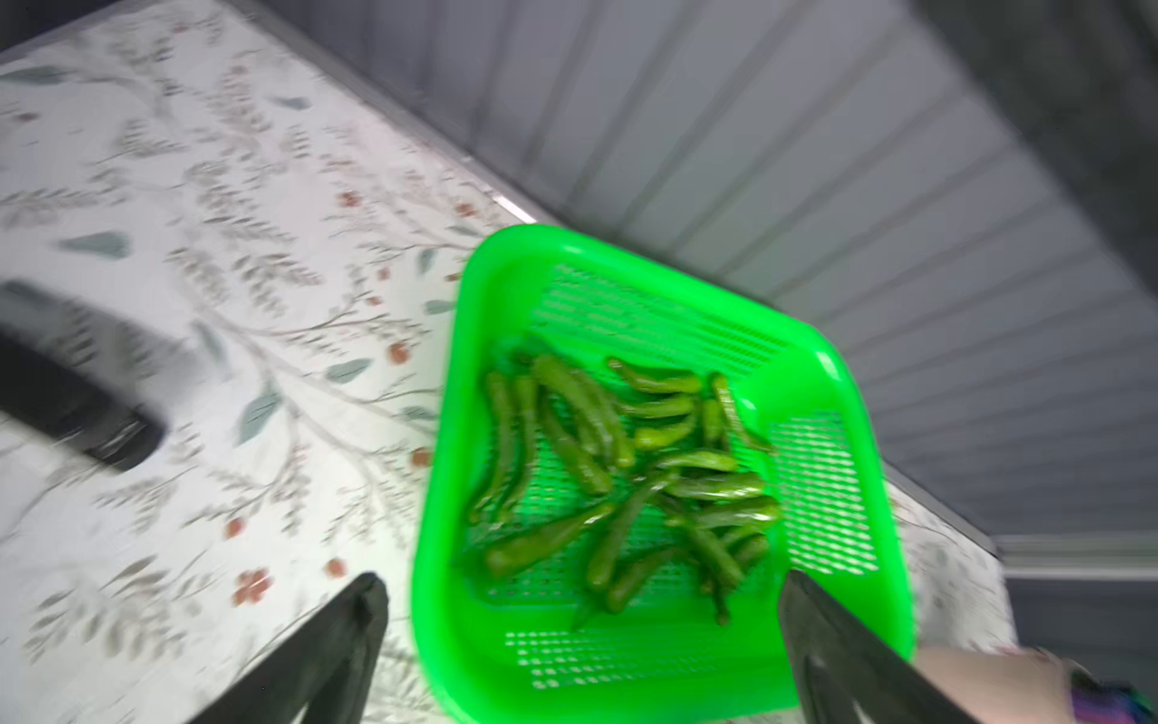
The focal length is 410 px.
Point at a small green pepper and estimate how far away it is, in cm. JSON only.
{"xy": [537, 544], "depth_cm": 27.1}
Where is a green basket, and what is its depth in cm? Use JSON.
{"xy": [649, 665], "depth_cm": 23.7}
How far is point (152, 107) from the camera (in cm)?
27.8
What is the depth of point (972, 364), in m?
0.411
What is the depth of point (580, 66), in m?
0.319
